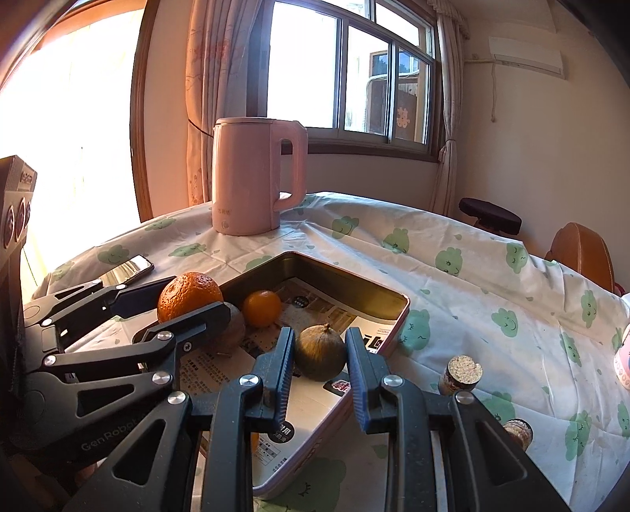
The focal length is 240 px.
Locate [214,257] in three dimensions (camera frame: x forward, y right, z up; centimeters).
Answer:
(34.6, -15.8, 2.1)

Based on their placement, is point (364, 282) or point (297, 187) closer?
point (364, 282)

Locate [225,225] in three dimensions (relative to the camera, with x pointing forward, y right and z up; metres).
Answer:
(0.415, -0.170, 0.084)

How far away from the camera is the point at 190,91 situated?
66.4cm

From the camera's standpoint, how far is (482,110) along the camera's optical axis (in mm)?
1541

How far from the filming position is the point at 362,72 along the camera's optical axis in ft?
4.025

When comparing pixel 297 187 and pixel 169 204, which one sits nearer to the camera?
pixel 297 187

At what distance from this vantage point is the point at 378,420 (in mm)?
65

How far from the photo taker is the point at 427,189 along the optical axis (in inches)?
77.86

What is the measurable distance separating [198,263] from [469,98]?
8.827 ft

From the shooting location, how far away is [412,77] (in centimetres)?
148.7

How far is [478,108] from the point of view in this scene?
1555 mm

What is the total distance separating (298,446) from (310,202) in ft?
1.390

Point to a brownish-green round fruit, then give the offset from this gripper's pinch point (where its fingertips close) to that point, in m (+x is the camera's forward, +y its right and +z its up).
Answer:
[320, 351], offset (-0.026, 0.000, 0.001)

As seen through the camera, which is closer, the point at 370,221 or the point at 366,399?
the point at 366,399

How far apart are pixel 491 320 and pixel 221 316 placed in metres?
0.298

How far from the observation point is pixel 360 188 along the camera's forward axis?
5.024 feet

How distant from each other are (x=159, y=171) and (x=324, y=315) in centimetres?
100.3

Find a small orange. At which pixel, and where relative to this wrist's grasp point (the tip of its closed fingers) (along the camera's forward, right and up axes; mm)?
(262, 308), offset (87, -52, 3)

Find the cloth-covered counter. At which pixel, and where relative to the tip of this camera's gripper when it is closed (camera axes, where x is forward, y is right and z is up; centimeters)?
[473, 284], offset (17.7, 23.0, 1.8)
